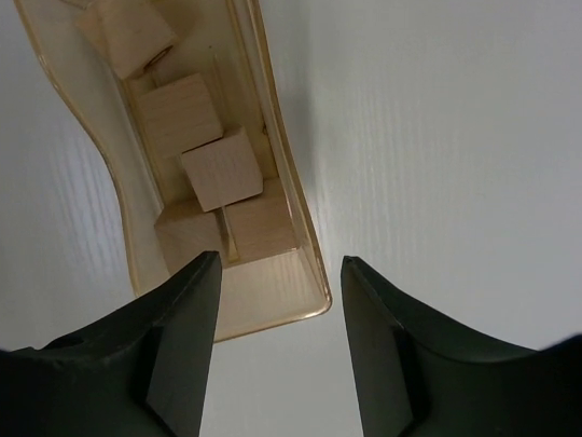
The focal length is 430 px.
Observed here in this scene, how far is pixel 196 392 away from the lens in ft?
0.370

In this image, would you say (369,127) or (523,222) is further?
(523,222)

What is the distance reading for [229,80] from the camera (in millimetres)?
207

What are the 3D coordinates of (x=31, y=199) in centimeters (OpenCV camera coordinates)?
(-13.6, -1.0, 21.8)

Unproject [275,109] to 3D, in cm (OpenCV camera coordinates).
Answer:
(-0.7, -5.1, 19.6)

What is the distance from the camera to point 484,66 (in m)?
0.220

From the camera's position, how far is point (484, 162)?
0.237 m

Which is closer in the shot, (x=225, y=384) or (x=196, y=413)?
(x=196, y=413)

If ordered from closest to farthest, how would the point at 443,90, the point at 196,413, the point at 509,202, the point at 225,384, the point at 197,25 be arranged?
the point at 196,413, the point at 197,25, the point at 443,90, the point at 509,202, the point at 225,384

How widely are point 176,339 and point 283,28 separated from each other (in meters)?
0.165

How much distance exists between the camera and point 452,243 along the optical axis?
0.251 m

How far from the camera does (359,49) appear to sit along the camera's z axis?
21.1 cm

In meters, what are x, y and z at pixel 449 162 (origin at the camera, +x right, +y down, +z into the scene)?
(0.088, -0.031, 0.235)

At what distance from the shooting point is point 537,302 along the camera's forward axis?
270mm

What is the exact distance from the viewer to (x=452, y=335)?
82mm

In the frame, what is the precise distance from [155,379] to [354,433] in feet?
0.822

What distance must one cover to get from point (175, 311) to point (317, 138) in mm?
149

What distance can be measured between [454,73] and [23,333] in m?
0.279

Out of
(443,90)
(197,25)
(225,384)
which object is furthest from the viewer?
(225,384)

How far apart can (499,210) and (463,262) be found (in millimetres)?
37

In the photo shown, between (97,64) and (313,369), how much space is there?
0.684 ft

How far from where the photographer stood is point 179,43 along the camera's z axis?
7.84 inches

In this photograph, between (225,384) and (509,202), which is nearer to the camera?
(509,202)
